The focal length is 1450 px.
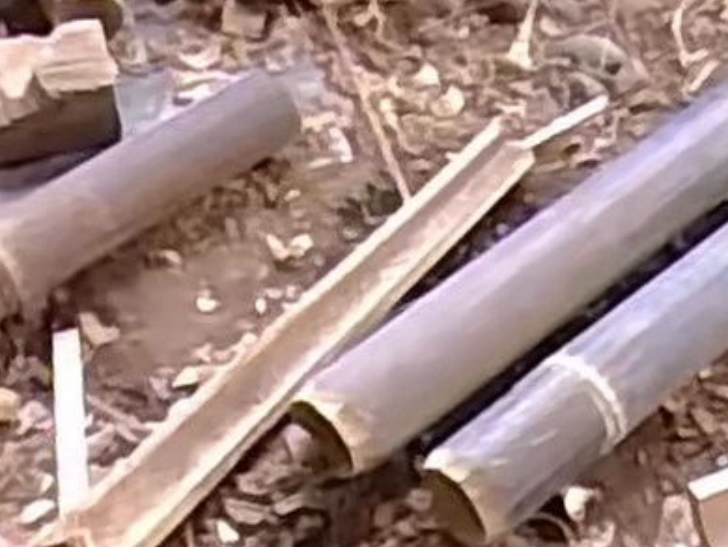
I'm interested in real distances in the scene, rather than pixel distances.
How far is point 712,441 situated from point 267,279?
282 millimetres

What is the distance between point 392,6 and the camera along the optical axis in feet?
3.59

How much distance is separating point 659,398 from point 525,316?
91 mm

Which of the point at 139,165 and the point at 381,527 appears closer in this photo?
the point at 381,527

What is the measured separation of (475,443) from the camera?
75.8 cm

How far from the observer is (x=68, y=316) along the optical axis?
88.5cm

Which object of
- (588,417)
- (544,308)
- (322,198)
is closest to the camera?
(588,417)

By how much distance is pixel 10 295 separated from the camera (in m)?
0.84

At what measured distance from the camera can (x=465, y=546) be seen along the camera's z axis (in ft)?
2.51

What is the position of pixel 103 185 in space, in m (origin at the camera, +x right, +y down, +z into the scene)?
(-0.159, -0.054, 0.904)

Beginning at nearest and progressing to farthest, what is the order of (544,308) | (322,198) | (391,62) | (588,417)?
(588,417) → (544,308) → (322,198) → (391,62)

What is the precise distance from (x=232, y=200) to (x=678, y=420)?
0.31 m

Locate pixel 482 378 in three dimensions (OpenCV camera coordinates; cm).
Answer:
(6.7, 5.9, 81.6)

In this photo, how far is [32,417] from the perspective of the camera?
840 millimetres

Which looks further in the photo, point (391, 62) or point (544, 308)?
point (391, 62)

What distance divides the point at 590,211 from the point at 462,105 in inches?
7.65

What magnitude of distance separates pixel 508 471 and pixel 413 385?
0.264ft

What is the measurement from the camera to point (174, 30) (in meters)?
1.07

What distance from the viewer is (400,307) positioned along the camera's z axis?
33.10 inches

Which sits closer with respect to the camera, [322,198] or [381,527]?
[381,527]

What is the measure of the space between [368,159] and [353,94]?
70 millimetres

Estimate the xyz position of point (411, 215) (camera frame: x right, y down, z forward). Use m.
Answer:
(0.030, -0.036, 0.905)

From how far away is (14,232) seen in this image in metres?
0.88
